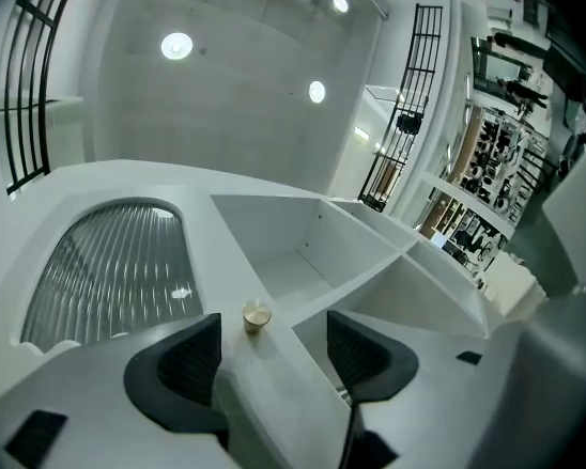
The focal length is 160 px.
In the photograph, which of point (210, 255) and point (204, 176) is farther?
point (204, 176)

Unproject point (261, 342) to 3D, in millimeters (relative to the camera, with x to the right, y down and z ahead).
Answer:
(-26, 94, 122)

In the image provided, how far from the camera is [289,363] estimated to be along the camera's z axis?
0.112 meters

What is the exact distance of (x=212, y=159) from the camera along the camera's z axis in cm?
376.0

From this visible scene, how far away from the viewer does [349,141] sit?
4903 mm

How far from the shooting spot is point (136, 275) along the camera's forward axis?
0.424ft

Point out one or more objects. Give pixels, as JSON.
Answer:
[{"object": "knob", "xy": [257, 316]}]

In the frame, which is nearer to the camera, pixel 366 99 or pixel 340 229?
pixel 340 229

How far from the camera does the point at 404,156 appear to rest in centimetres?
386.9

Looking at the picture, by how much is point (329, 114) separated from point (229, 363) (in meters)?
5.750

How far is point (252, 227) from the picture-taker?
1.609 feet

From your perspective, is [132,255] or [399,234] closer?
[132,255]

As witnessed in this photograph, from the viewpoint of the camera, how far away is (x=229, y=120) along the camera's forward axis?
11.128ft

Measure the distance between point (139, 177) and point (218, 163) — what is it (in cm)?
345.1

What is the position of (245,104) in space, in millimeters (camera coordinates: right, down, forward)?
(-1121, -3311, 3329)

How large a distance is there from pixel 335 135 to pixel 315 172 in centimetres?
137.4

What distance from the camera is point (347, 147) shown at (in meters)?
4.982

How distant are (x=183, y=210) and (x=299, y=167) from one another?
214.42 inches
